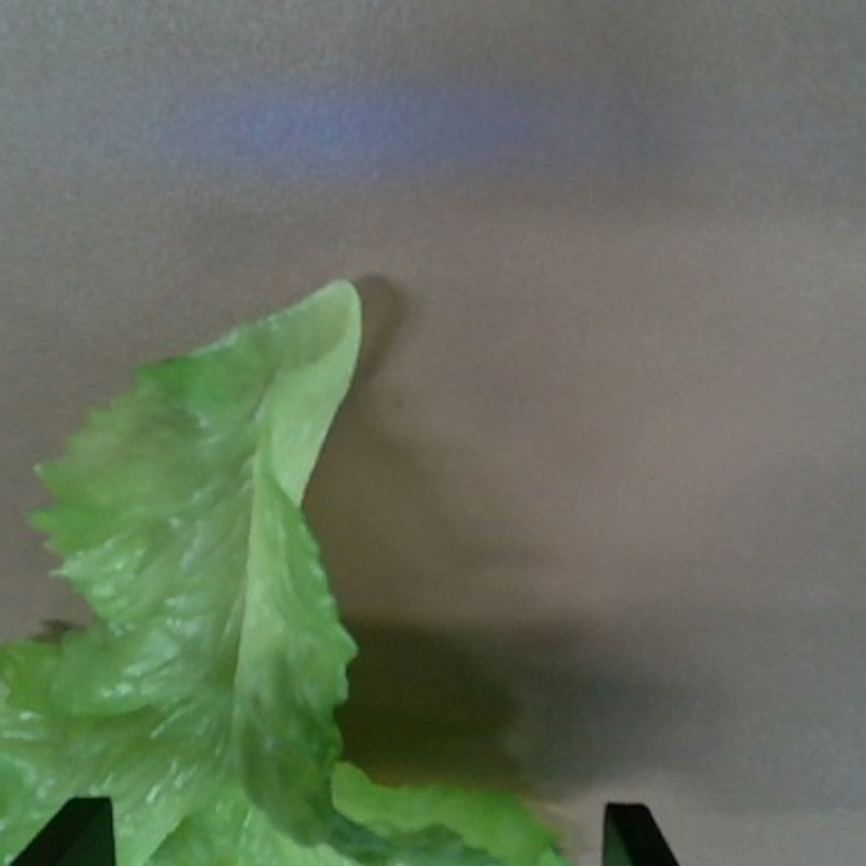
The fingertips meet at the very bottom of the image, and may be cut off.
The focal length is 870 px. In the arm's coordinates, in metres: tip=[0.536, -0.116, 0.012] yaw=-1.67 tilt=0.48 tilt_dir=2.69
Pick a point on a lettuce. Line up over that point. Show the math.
Lettuce: pixel (185, 707)
Going straight down, the gripper lands at: (384, 760)
Error right in the image ≈ -0.031 m
Error up in the image ≈ 0.029 m
Image right, in the arm's axes = (cos(yaw), sin(yaw)) = (cos(-1.67), sin(-1.67)) = (-0.099, -0.995)
Image up, in the arm's axes = (-sin(yaw), cos(yaw)) = (0.995, -0.099)
Move = error right * image right + error up * image up = -0.031 * (-0.099, -0.995) + 0.029 * (0.995, -0.099) = (0.032, 0.028) m
Goal = tip + move = (0.536, -0.116) + (0.032, 0.028) = (0.568, -0.088) m
Length of the move = sqrt(0.032^2 + 0.028^2) = 0.043 m
Lined up to begin with (within 0.02 m)? 0.043 >= 0.02, so no
